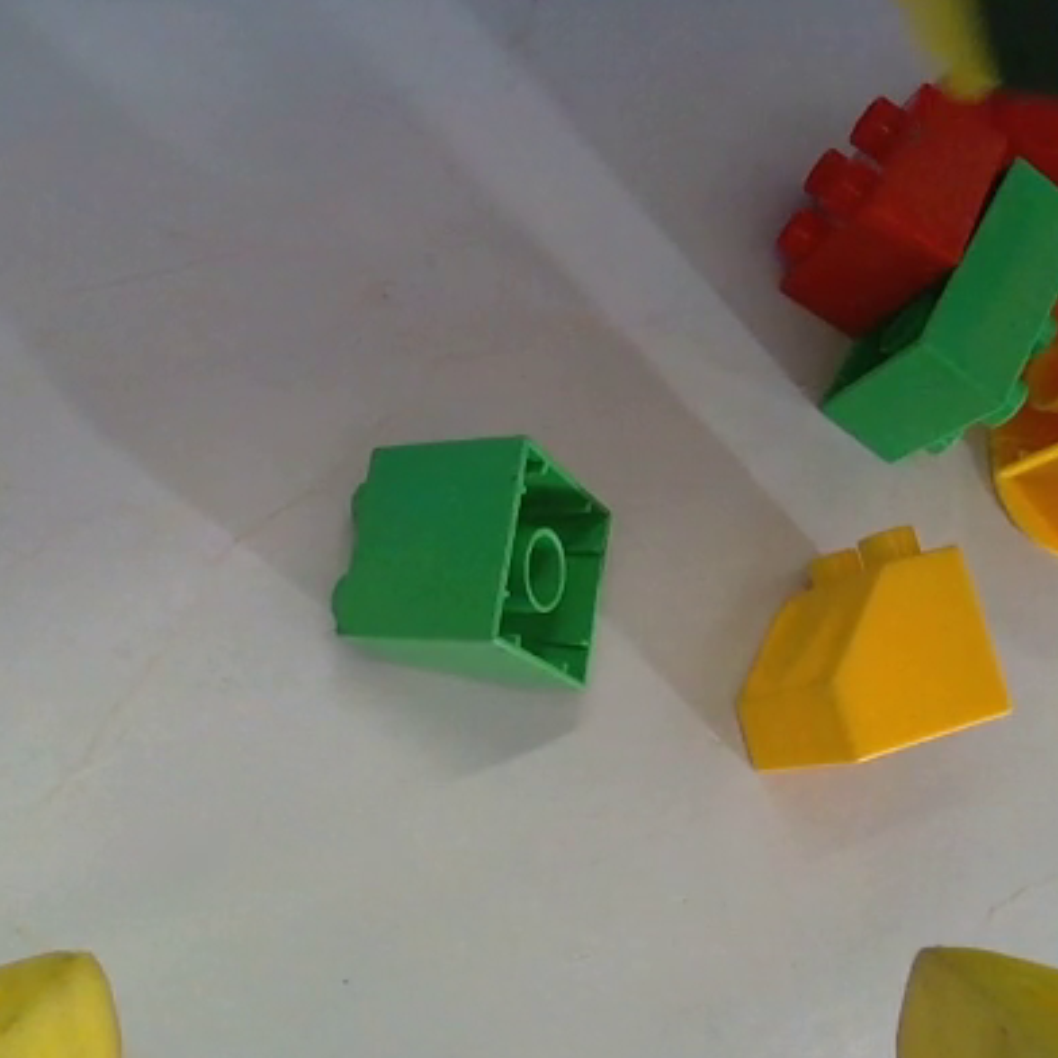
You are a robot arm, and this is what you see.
**how wide would u say the yellow sloped brick @ (873, 659) is**
Approx. 0.042 metres

**Give me the range from the camera to the yellow sloped brick @ (873, 659).**
Approx. 0.165 metres

**Which one is more in the foreground, the green hollow brick @ (470, 560) or the leaning green brick @ (962, 317)?**
The green hollow brick

